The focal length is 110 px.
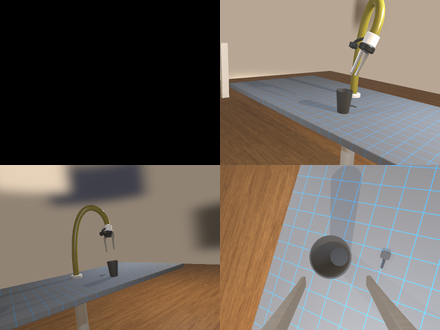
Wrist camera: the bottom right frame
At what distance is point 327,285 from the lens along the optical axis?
12.05 inches

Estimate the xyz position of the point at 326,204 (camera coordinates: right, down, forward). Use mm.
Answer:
(-10, -128, 327)

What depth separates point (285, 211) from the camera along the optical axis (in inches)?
49.38

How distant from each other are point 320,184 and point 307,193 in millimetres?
48

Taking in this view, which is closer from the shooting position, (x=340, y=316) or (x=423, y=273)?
(x=423, y=273)

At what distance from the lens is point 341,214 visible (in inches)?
12.32

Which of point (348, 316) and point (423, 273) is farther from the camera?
point (348, 316)

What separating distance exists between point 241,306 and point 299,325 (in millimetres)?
1453

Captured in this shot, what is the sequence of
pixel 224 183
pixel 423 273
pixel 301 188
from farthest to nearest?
1. pixel 224 183
2. pixel 301 188
3. pixel 423 273

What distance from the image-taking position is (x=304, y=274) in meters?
0.33

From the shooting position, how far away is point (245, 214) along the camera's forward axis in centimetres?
140.4

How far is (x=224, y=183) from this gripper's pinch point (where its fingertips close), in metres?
2.27

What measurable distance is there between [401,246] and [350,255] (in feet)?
0.52

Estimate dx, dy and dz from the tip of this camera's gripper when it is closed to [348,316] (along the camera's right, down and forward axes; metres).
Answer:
(0.042, 0.143, 0.165)

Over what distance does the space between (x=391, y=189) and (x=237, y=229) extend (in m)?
1.76

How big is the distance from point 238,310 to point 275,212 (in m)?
1.25

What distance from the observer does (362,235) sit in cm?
29.3

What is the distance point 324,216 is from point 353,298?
0.24 m

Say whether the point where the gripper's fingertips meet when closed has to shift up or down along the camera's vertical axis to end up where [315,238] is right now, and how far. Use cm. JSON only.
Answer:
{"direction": "up", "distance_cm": 6.3}

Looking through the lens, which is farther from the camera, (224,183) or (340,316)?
(224,183)

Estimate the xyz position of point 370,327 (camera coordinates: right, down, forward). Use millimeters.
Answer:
(99, 197, 270)

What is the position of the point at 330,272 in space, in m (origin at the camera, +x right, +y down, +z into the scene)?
(0.002, 0.052, 0.233)

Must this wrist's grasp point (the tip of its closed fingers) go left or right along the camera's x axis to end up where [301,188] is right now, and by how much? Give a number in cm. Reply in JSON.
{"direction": "left", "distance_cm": 10.0}

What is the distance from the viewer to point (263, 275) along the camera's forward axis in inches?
49.44

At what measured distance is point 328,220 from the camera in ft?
1.05

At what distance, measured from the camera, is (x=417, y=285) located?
0.829ft

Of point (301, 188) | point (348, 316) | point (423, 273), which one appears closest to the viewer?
point (423, 273)
